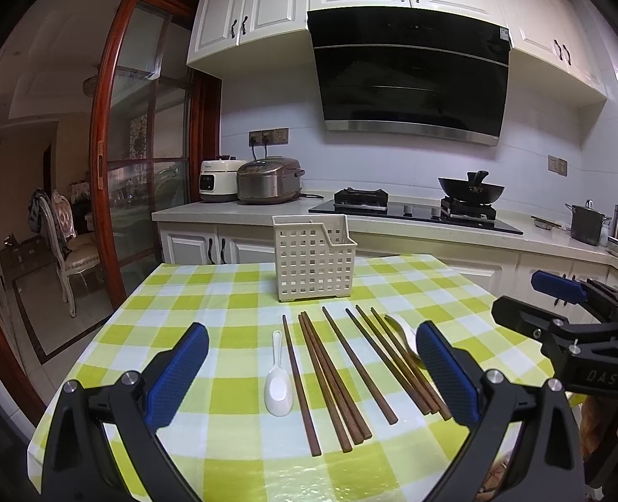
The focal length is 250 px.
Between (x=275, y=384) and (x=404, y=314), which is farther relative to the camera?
(x=404, y=314)

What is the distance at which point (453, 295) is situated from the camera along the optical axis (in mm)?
473

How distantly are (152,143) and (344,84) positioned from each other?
3.462 feet

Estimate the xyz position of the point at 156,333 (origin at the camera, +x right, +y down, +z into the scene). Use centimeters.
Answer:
(-25.0, 13.4, 34.0)

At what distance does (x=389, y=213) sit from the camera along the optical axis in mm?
854

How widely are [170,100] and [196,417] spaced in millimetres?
1593

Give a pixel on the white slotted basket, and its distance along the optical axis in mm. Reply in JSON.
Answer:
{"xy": [314, 263], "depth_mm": 447}

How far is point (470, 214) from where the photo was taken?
0.832 m

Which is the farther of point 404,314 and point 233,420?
point 404,314

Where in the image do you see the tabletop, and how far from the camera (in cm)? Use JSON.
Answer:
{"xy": [184, 312], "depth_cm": 40.8}

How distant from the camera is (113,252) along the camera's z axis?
92.1 centimetres

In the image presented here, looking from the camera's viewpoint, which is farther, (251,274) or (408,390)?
(251,274)

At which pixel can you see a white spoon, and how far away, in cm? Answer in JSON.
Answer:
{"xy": [278, 387], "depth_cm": 24.2}

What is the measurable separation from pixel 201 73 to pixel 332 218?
4.963ft

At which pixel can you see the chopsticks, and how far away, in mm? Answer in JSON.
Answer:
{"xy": [334, 377], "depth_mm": 277}

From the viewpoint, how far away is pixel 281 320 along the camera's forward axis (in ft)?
1.324

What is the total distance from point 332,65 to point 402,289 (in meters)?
1.012

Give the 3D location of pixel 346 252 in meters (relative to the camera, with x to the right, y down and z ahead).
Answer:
(0.069, 0.002, 0.450)

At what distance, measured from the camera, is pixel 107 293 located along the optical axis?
994mm

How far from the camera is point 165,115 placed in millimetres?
1136

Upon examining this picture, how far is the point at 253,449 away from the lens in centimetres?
17.9
